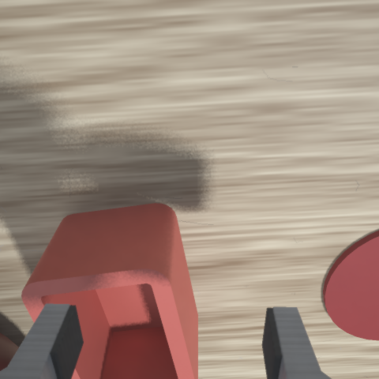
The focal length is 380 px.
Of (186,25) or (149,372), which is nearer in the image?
(186,25)

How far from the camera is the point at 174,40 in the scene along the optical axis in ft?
0.485

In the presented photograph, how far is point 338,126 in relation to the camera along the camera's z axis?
6.44 inches

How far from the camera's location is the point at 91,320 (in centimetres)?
19.8

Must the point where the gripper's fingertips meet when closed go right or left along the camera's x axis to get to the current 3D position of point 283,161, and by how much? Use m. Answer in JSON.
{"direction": "right", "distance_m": 0.049}

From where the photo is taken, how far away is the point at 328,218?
18.7 centimetres

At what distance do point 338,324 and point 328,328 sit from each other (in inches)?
0.41

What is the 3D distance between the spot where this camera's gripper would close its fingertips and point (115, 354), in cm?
10.3

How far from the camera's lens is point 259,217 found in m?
0.188

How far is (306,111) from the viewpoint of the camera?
0.161 metres

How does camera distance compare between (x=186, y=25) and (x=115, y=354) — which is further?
(x=115, y=354)

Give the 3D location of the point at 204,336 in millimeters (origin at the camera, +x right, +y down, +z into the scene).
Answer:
(9, 91, 232)

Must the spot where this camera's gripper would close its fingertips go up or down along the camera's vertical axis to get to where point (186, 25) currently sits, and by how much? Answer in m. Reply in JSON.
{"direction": "up", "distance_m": 0.109}

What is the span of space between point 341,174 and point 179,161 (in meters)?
0.077

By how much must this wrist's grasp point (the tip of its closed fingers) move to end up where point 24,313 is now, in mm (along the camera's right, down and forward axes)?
(-90, 26, 96)

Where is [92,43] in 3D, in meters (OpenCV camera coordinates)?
(-0.038, -0.057, 0.150)

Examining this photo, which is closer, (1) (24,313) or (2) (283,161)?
(2) (283,161)

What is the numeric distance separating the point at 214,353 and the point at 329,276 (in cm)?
9.1

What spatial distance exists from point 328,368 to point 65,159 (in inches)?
8.32

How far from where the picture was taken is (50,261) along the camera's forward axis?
0.517ft

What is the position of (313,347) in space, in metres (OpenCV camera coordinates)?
(0.079, 0.100, 0.235)

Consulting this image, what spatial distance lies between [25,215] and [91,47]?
0.090 meters

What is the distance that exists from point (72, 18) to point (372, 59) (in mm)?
119

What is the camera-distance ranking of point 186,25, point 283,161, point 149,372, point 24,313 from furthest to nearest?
point 24,313, point 149,372, point 283,161, point 186,25

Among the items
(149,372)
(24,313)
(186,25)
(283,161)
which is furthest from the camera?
(24,313)

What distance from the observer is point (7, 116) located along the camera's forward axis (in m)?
0.165

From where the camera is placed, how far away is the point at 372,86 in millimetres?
155
